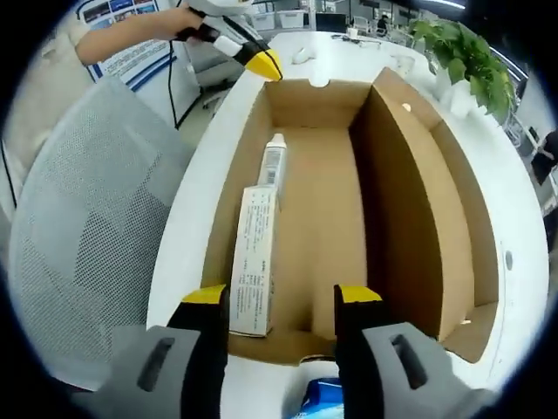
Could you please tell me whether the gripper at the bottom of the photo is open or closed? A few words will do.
It is open

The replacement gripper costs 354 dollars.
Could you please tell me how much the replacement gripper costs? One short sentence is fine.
The replacement gripper costs 354 dollars.

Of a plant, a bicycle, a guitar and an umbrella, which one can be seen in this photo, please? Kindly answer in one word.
Plant

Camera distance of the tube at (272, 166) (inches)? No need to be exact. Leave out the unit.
8

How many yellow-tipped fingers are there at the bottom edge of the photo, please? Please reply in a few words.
Two yellow-tipped fingers

